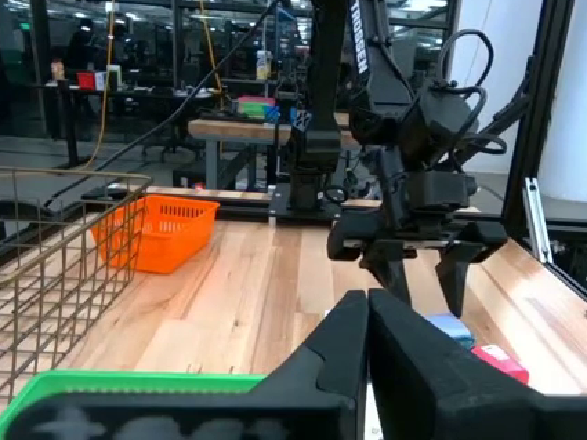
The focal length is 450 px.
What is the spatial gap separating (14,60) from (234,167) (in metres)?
2.869

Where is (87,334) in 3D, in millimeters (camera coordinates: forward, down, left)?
(434, 108, 193)

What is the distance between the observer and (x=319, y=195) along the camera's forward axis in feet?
2.565

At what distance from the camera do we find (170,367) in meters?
0.391

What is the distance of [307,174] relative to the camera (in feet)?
2.498

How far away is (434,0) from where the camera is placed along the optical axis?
152.25 inches

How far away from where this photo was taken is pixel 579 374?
1.280ft

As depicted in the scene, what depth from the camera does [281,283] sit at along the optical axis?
55.6cm

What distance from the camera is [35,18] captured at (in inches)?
157.69

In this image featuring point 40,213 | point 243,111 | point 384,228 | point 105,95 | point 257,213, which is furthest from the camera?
point 105,95

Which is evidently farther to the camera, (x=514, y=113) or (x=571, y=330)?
(x=514, y=113)

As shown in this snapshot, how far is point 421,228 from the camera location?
0.440m

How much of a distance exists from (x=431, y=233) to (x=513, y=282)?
21.8cm

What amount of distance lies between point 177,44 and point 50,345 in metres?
3.847

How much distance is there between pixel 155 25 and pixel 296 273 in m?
3.979

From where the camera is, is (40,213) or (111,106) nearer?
(40,213)

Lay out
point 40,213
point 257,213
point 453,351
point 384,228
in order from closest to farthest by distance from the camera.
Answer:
point 453,351 → point 384,228 → point 40,213 → point 257,213

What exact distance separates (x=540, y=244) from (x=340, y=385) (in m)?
0.723

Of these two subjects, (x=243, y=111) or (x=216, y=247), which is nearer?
(x=216, y=247)

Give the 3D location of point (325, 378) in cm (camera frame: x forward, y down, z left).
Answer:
(6.3, 2.3, -0.5)

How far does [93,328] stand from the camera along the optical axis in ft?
1.459

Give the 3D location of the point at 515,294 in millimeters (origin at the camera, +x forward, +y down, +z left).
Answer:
(547, 95, -285)

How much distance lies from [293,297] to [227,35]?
3852mm
